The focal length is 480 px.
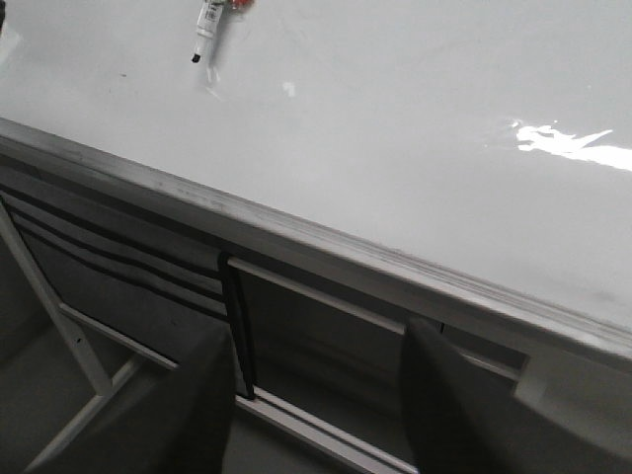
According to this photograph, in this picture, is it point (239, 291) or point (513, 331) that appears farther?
point (239, 291)

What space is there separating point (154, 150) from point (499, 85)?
0.288 metres

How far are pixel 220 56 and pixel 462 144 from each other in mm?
205

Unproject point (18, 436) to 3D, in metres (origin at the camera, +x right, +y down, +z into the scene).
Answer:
(-0.680, 0.474, 1.096)

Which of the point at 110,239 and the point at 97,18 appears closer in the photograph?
the point at 97,18

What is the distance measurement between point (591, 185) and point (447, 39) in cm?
12.8

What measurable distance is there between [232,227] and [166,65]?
14.8cm

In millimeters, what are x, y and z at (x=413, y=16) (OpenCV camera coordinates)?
(62, -141, 326)

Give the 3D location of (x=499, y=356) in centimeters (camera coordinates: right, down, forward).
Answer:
(14.8, 10.8, 40.2)

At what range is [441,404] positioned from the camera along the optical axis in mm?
86

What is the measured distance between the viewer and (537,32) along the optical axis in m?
0.296

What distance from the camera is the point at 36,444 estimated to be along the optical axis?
3.546ft

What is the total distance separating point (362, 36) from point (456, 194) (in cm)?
12.9

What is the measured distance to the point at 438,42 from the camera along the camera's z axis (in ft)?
1.052

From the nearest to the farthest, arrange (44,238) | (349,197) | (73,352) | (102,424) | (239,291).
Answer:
(349,197)
(239,291)
(44,238)
(73,352)
(102,424)

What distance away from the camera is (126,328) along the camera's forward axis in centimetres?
75.7

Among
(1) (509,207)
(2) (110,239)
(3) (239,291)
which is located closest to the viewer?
(1) (509,207)

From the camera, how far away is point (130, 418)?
7.6cm

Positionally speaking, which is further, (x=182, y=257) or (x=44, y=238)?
(x=44, y=238)

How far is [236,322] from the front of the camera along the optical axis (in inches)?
22.75

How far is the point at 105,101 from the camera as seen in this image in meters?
0.447

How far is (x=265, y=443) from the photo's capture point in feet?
3.521

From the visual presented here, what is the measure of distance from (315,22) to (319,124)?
0.240ft
